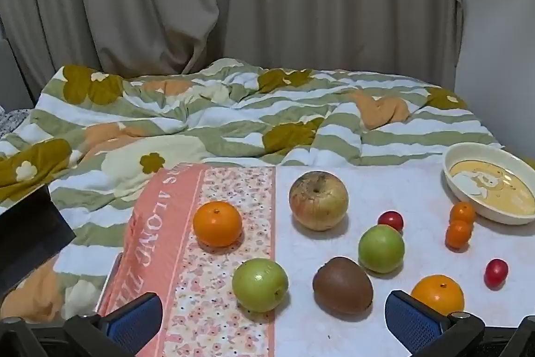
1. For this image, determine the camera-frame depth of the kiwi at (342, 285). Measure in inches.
12.9 in.
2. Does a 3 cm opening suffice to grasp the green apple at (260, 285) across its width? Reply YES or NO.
NO.
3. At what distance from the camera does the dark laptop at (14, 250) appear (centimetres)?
66.7 cm.
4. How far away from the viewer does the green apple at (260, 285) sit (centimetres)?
32.4 cm.
